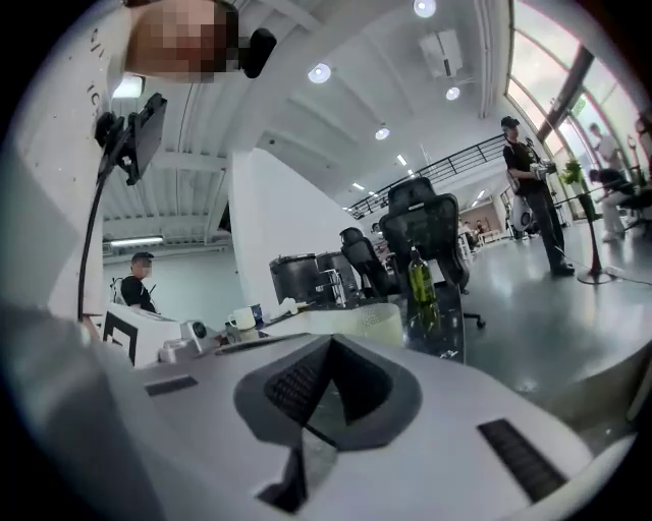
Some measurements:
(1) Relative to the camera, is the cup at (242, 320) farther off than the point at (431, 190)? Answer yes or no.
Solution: no
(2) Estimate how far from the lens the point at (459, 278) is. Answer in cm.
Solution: roughly 84.0 cm
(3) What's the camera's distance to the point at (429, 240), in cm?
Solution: roughly 87.3 cm
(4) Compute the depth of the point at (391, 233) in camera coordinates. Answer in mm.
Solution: roughly 976 mm
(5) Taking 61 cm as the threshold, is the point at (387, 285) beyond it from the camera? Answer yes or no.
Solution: yes
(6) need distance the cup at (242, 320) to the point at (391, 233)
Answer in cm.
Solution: roughly 98.6 cm
